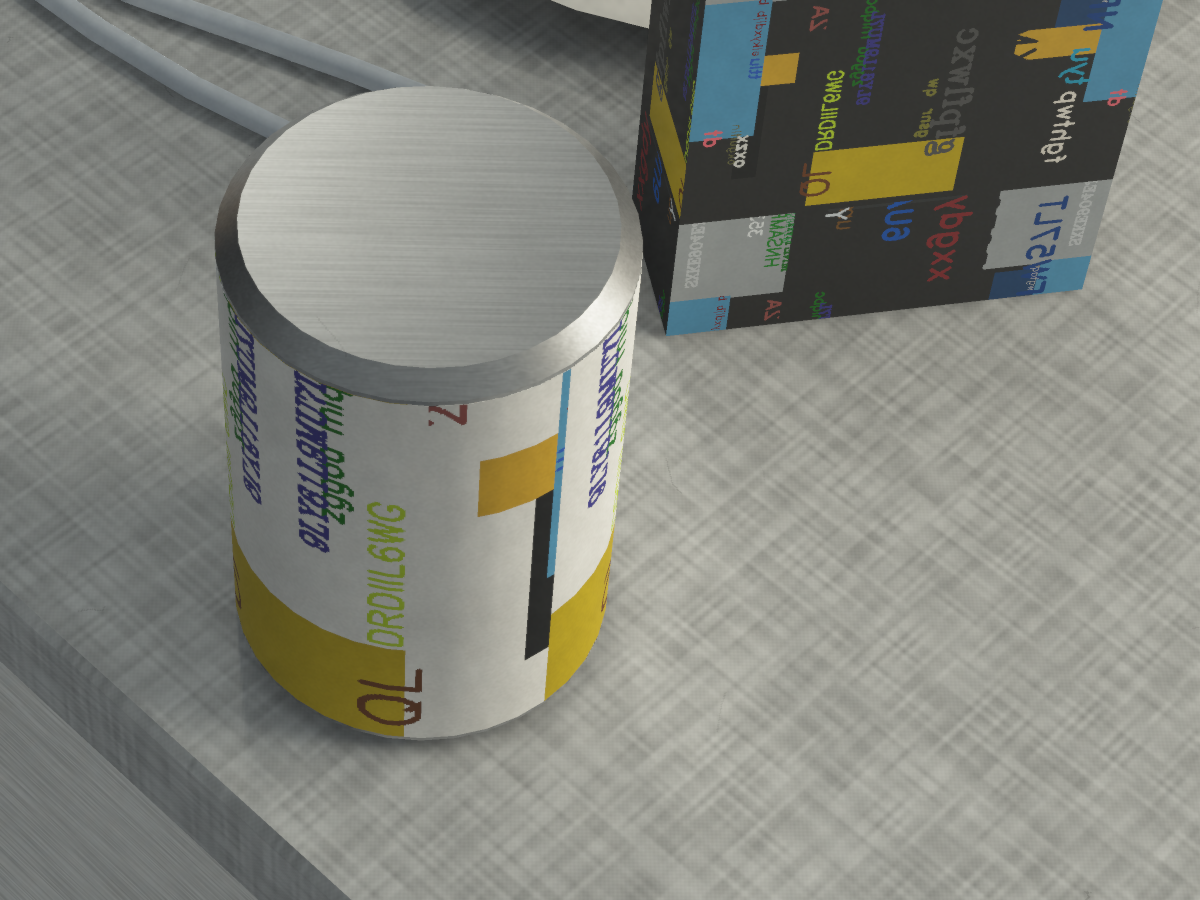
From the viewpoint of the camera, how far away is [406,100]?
53.0 centimetres

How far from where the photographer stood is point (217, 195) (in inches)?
26.10

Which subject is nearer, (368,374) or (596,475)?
(368,374)

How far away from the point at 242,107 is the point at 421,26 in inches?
2.08

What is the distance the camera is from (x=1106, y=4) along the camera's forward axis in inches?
23.24

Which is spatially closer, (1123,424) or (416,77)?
(1123,424)

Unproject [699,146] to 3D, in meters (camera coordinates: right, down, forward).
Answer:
(0.020, -0.061, 0.599)

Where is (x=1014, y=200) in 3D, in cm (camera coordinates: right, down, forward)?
(8.8, -5.3, 63.2)

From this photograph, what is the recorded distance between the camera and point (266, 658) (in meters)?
0.57

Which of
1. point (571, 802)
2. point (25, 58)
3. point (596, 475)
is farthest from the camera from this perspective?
point (25, 58)

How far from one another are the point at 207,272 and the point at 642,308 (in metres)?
0.10

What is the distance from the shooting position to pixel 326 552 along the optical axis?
20.91 inches

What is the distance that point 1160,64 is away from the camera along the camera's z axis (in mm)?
708

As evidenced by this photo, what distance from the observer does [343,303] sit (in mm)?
499

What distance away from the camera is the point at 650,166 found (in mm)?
639

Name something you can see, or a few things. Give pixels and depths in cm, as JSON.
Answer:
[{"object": "can", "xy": [425, 404], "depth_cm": 49.3}]

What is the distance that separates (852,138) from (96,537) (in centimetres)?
17.3

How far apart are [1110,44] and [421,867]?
21.4cm
